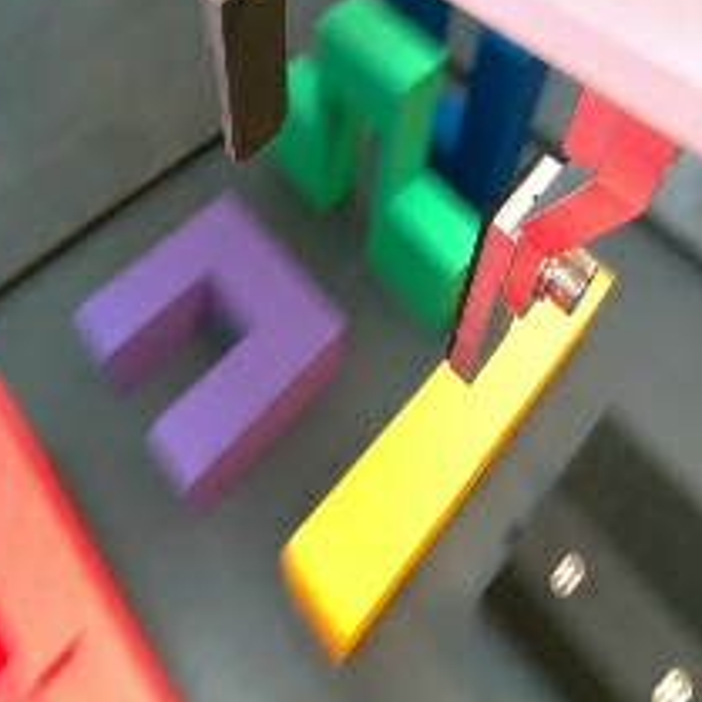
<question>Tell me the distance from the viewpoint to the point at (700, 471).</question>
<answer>about 28.8 cm</answer>
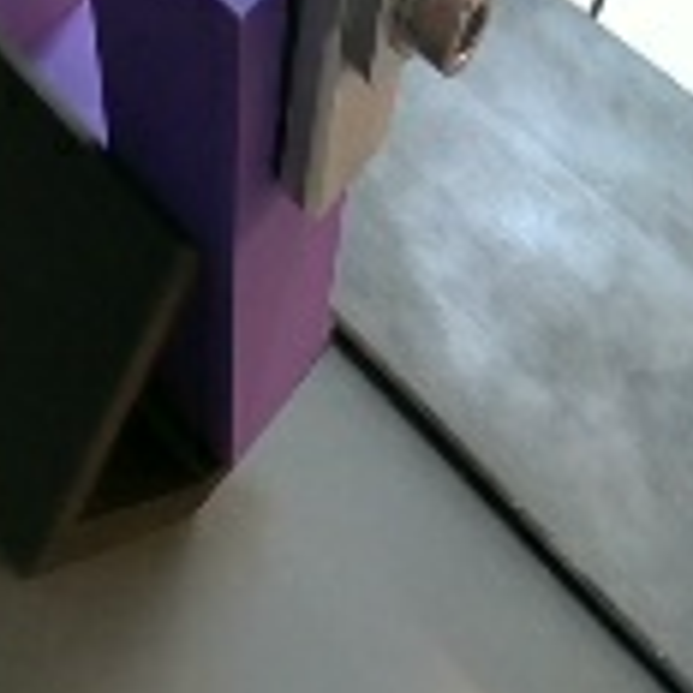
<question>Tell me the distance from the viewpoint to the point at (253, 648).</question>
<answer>about 17.9 cm</answer>
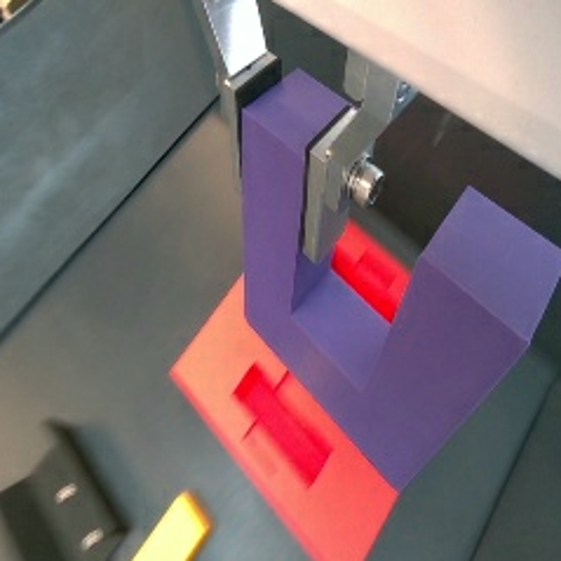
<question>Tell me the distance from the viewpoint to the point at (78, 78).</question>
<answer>about 48.4 cm</answer>
